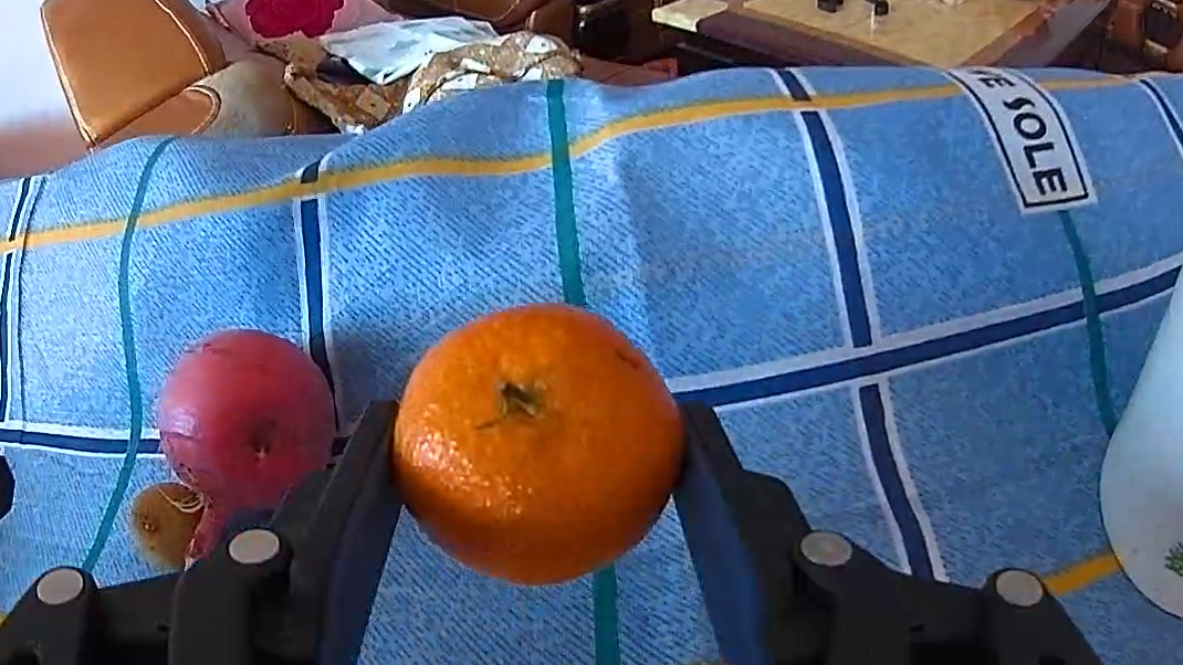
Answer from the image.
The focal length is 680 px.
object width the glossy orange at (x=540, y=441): 43 mm
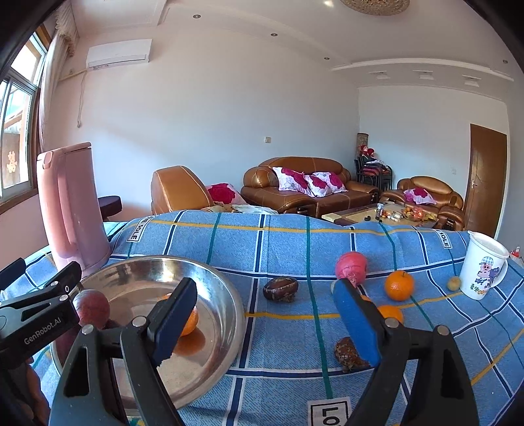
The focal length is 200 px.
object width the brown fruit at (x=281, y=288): 42 mm
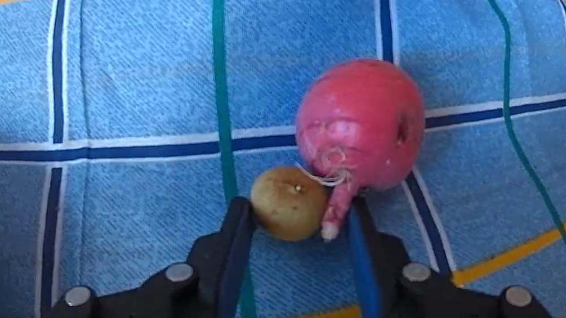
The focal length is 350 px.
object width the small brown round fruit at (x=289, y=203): 27 mm
